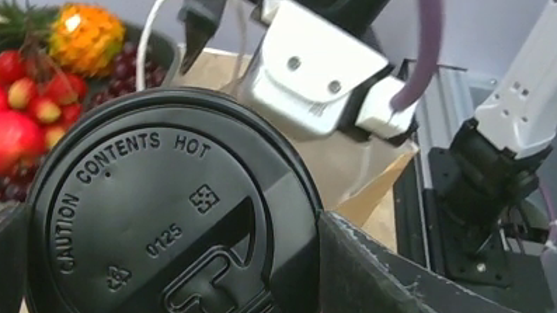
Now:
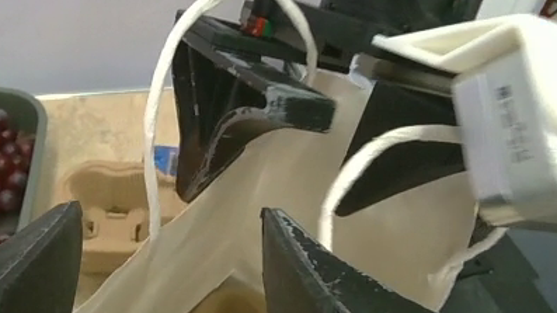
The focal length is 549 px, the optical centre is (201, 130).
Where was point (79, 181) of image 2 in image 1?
hidden
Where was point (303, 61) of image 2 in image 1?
hidden
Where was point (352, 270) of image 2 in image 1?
on the gripper
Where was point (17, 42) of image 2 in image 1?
out of view
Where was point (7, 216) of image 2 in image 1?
hidden
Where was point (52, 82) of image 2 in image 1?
hidden
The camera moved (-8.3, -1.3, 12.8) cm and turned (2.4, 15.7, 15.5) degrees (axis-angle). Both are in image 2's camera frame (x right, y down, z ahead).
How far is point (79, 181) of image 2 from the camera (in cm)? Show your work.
Match in image 1: hidden, so can't triangulate
Estimated depth ≈ 51.3 cm
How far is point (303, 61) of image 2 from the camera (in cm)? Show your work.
Match in image 1: hidden, so can't triangulate
Estimated depth ≈ 20.8 cm
